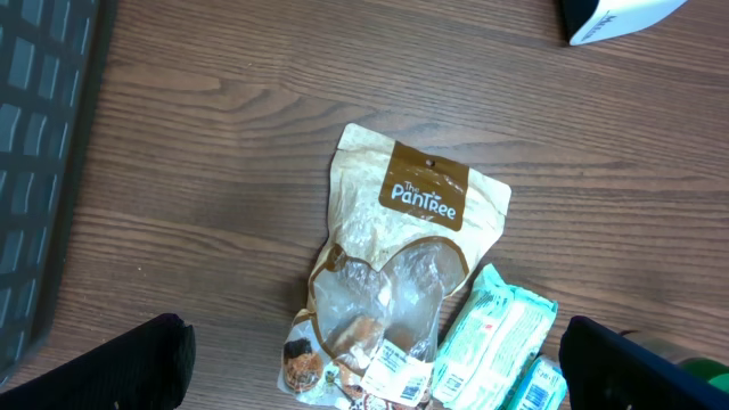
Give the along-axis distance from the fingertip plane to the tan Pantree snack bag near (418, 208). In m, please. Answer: about 0.185 m
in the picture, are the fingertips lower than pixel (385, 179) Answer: yes
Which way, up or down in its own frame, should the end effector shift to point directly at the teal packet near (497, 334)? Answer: down
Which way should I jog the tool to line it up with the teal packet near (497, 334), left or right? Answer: right
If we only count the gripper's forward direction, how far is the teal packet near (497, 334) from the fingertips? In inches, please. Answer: about 6.1 in
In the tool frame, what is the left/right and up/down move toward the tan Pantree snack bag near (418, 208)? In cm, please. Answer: right by 4.1 cm, down by 5.5 cm
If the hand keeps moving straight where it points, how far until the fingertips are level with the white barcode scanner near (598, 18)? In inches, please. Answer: about 9.9 in
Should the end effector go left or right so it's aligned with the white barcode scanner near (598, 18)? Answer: right
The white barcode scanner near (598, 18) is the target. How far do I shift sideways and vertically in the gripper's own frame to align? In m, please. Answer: right by 0.182 m, up by 0.078 m
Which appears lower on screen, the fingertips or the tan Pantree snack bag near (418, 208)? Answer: the fingertips
